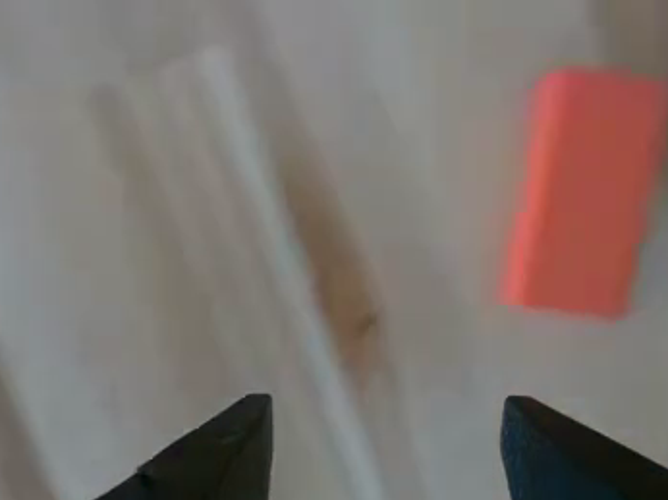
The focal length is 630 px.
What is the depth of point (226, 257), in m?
0.17
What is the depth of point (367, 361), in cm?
17.9
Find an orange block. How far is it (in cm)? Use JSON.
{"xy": [589, 194], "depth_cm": 15.9}
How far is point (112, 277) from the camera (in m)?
0.17
